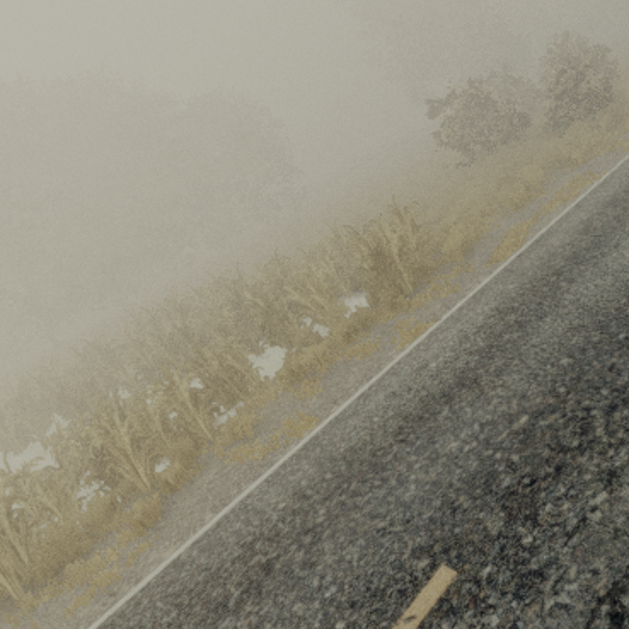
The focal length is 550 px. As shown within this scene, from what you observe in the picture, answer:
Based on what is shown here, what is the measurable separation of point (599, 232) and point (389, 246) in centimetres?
424

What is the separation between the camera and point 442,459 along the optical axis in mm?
5849

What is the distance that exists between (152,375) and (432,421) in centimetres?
1217

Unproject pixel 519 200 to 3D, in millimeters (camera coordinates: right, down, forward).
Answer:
(5377, -3037, 13856)

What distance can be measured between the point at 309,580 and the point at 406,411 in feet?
8.13

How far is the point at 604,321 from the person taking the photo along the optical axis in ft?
21.4

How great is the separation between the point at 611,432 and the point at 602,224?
575cm

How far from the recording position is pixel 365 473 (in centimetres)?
640

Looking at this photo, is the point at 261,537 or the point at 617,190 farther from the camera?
the point at 617,190

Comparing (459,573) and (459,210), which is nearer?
(459,573)

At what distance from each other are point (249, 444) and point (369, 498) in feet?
12.4

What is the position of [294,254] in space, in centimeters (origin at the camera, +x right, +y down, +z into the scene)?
(-89, -280, 2438)

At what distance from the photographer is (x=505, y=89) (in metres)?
28.8

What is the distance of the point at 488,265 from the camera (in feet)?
36.2

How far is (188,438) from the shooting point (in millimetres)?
9617

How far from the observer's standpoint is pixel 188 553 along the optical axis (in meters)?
7.01

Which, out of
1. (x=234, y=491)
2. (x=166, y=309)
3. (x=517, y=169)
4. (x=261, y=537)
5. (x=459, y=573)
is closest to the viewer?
(x=459, y=573)

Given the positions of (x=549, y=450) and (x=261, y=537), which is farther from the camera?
(x=261, y=537)

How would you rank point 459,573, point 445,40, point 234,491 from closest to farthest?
1. point 459,573
2. point 234,491
3. point 445,40

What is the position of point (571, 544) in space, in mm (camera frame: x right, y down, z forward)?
(1874, 1629, 4189)
